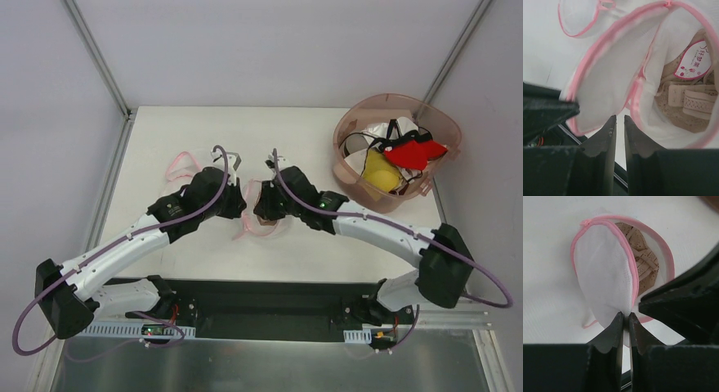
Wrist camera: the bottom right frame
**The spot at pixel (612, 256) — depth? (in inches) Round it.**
It's roughly 6 inches from the lens.

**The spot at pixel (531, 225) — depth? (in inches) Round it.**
It's roughly 11 inches from the lens.

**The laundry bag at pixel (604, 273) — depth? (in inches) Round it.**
It's roughly 6 inches from the lens.

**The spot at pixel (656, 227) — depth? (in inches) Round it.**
It's roughly 14 inches from the lens.

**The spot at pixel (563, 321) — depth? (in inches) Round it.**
It's roughly 12 inches from the lens.

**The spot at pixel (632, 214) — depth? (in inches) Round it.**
It's roughly 13 inches from the lens.

